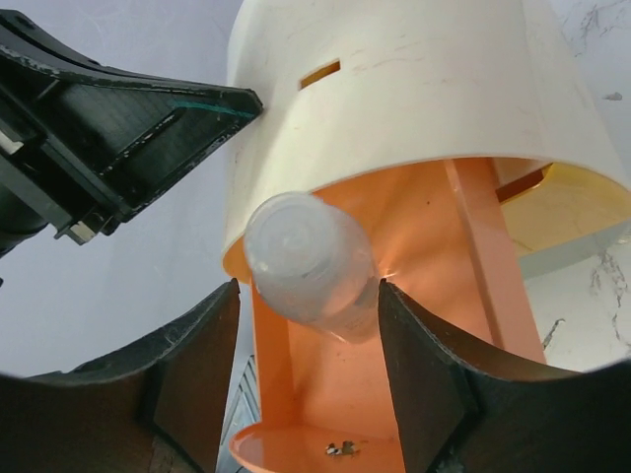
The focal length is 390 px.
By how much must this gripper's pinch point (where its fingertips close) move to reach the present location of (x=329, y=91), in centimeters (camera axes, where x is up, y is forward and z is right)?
(8.4, 1.6, 0.9)

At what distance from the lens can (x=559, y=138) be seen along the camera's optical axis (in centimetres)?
15.1

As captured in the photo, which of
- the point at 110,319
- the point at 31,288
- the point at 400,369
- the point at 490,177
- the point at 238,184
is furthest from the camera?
the point at 110,319

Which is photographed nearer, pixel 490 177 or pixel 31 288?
pixel 490 177

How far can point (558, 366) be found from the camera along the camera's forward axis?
291 millimetres

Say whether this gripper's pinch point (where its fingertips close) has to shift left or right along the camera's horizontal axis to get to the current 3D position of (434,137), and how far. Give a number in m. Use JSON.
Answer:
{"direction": "right", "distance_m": 0.046}

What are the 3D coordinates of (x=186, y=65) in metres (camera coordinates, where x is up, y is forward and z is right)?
(0.209, 0.465, -0.154)

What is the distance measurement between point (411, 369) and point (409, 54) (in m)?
0.12

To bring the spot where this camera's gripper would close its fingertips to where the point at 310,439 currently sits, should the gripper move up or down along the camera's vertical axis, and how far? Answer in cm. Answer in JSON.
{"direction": "down", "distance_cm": 9.8}

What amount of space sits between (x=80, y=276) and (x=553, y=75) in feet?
1.88

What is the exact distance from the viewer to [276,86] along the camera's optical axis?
0.629 ft

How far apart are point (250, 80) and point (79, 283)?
0.46 metres

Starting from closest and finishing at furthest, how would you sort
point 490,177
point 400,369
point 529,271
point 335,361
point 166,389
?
1. point 166,389
2. point 400,369
3. point 490,177
4. point 335,361
5. point 529,271

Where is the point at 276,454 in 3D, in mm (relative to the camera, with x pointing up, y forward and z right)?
(-111, 196, -19)

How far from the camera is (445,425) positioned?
0.251 feet

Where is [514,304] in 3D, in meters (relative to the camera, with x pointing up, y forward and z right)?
(-0.023, 0.133, 0.069)

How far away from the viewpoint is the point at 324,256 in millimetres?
128

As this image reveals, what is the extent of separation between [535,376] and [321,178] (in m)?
0.11

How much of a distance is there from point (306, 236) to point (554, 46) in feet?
0.60

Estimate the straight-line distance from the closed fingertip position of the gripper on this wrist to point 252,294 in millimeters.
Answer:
136

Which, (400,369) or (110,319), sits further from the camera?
(110,319)

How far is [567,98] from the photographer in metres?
0.18

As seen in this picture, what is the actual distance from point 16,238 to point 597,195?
0.29 meters

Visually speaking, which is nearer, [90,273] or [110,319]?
[90,273]

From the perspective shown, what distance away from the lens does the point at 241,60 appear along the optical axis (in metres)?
0.23

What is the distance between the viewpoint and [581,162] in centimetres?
14.9

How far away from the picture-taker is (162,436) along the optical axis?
7.3 cm
